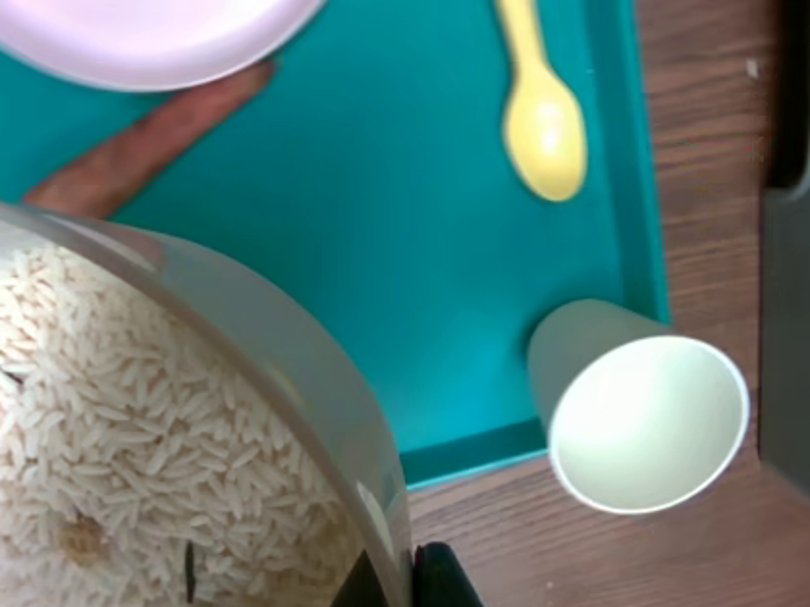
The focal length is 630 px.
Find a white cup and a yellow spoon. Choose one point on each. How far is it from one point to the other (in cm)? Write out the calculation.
White cup: at (641, 392), depth ≈ 25.1 cm
Yellow spoon: at (546, 133), depth ≈ 26.9 cm
Offset across the image ≈ 11.5 cm
Depth offset = 26.9 - 25.1 = 1.8 cm
Distance = √(offset across the image² + depth offset²) = √(11.5² + 1.8²) = 11.6 cm
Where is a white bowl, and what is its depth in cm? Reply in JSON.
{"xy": [112, 45], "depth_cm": 25.0}
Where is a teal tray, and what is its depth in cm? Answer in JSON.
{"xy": [353, 189], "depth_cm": 28.3}
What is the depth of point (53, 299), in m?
0.104
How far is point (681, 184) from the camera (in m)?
0.294
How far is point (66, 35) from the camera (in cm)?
24.6
